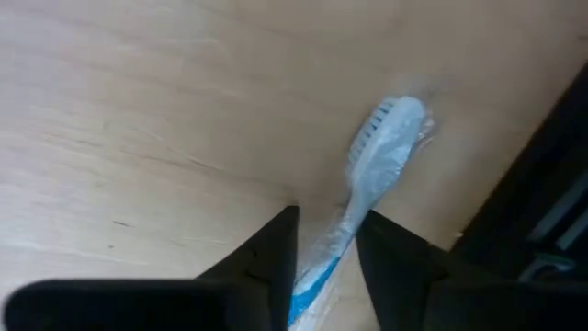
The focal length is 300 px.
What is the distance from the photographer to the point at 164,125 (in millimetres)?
81

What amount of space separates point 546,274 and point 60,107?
0.488ft

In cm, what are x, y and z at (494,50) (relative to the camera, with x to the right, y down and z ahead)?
(5.4, -3.2, 8.0)

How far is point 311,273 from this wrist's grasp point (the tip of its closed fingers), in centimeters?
2.1

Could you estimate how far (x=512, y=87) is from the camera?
0.281ft

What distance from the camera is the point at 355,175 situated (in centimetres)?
9.1

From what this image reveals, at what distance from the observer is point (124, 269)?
0.340ft

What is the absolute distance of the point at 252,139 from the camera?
84 mm

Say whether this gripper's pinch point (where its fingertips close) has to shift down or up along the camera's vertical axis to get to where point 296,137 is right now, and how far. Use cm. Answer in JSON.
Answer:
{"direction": "up", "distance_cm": 2.7}

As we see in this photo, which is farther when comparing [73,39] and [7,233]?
[7,233]

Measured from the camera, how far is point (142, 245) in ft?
0.326

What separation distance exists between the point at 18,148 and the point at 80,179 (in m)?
0.016

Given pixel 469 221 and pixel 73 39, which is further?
pixel 469 221

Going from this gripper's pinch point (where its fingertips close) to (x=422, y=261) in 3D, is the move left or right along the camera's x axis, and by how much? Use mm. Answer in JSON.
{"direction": "right", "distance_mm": 17}

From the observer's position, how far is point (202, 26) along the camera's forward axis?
0.070m

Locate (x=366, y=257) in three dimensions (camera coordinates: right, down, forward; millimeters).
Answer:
(22, 28, 91)

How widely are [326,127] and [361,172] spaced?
18 mm

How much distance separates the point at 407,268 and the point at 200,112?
0.064 metres

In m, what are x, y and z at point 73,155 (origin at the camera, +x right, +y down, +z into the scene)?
(-0.062, -0.003, 0.082)

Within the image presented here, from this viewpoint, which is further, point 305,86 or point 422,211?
point 422,211

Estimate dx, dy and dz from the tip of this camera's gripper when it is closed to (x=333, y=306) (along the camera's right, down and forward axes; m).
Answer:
(0.005, 0.039, 0.014)

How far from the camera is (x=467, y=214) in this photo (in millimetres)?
107

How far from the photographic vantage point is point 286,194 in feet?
0.311

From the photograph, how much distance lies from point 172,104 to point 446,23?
74mm

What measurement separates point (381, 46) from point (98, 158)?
0.274 feet
